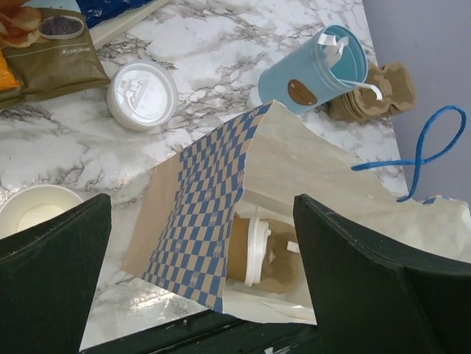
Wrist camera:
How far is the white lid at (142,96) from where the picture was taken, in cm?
44.3
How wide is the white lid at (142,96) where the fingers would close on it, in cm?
9.9
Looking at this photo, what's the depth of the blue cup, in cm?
50.6
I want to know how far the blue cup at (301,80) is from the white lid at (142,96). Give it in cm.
24.9
